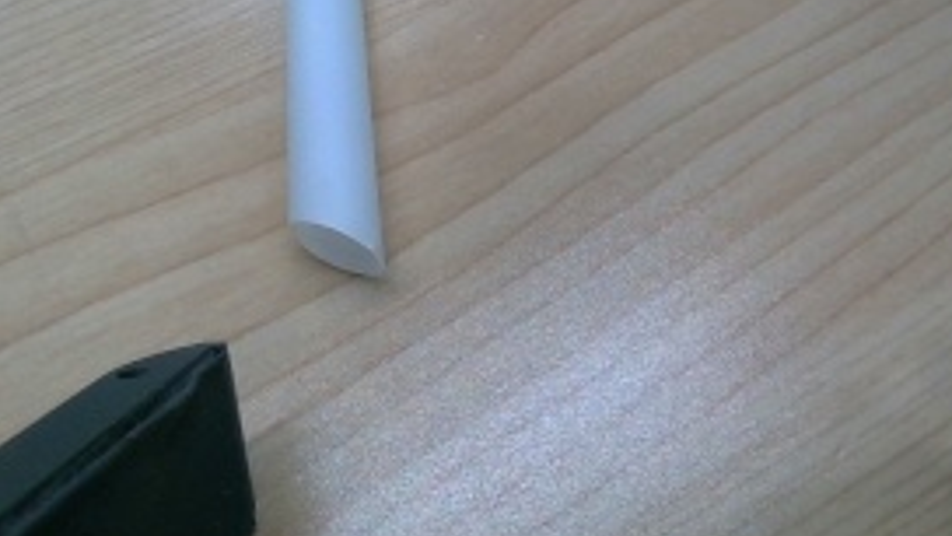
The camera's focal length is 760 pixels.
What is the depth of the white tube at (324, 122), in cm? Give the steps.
Actual span ≈ 1.2 cm
Endpoints: (288, 126), (372, 119)
Span in the image = √((372 − 288)² + (126 − 119)²) = 84 px
Depth = focal length × actual span ÷ span in the image = 760 × 1.2 ÷ 84 = 10.9 cm
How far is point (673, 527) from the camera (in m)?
0.10
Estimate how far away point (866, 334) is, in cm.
10.7
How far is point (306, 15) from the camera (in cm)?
11.6
